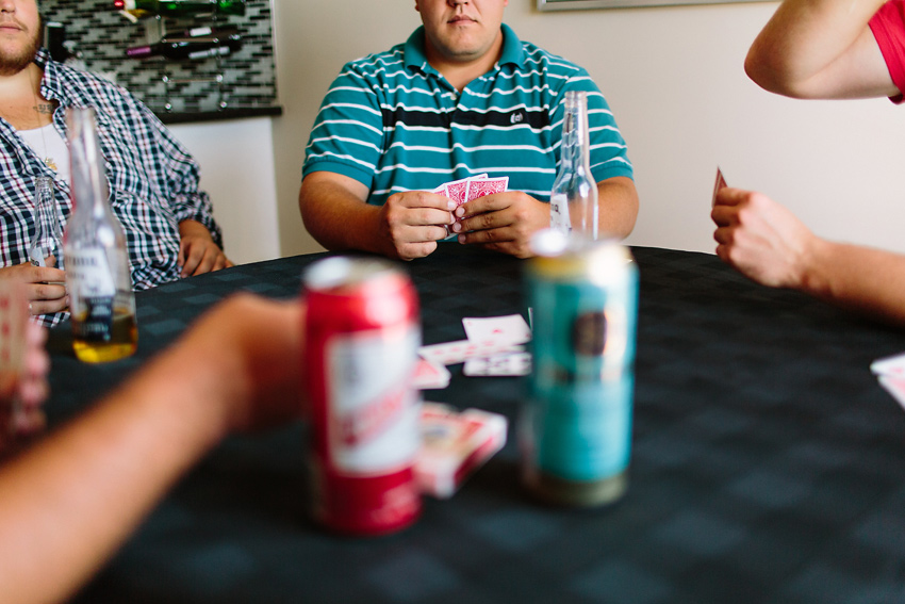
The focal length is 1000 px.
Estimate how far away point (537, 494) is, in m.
0.64
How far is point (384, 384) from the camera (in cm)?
57.5
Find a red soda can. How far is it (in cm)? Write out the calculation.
Location: (361, 393)
Opposite edges: (357, 259), (367, 534)
Apparent size = sqrt((367 - 357)^2 + (534 - 259)^2) = 275 px
Physical size: about 15.9 cm
Distance from the camera = focal length * physical size / apparent size = 1000 * 15.9 / 275 = 57.8 cm
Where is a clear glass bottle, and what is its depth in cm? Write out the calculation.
Location: (96, 255)
Opposite edges: (81, 110), (107, 359)
Apparent size = sqrt((107 - 81)^2 + (359 - 110)^2) = 250 px
Physical size: about 21.5 cm
Distance from the camera = focal length * physical size / apparent size = 1000 * 21.5 / 250 = 86.0 cm
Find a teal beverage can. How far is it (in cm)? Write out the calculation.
Location: (580, 370)
Opposite edges: (576, 504), (582, 242)
Apparent size = sqrt((582 - 576)^2 + (504 - 242)^2) = 262 px
Physical size: about 15.8 cm
Distance from the camera = focal length * physical size / apparent size = 1000 * 15.8 / 262 = 60.3 cm
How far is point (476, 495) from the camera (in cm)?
64.6
